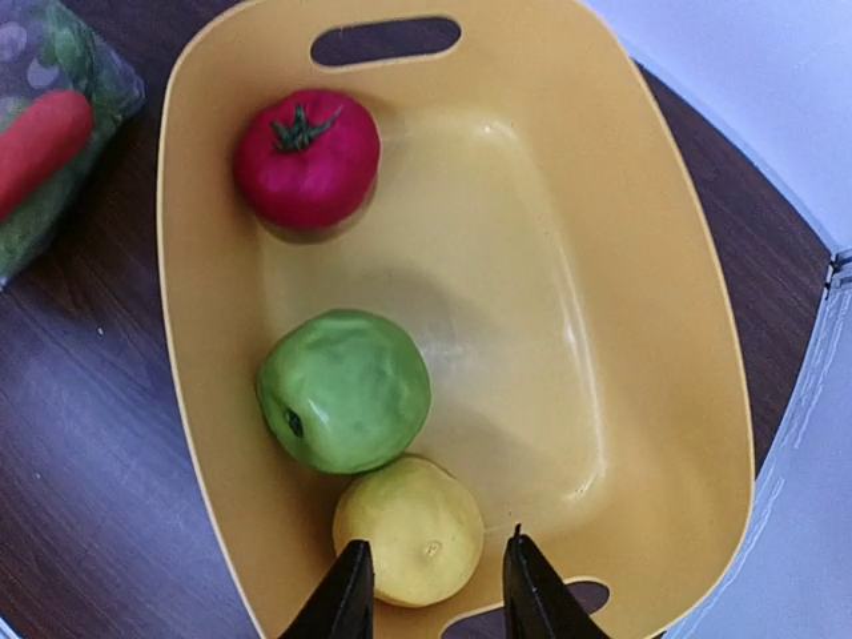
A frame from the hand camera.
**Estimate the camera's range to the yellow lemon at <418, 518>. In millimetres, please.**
The depth is 180 mm.

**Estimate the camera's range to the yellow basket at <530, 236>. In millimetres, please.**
The depth is 276 mm.

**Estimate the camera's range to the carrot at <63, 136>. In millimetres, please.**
The depth is 183 mm.

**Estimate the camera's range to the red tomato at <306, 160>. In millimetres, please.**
The depth is 204 mm.

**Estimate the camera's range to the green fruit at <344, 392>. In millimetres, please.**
The depth is 179 mm.

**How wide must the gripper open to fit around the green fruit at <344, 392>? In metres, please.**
I'd say 0.075 m.

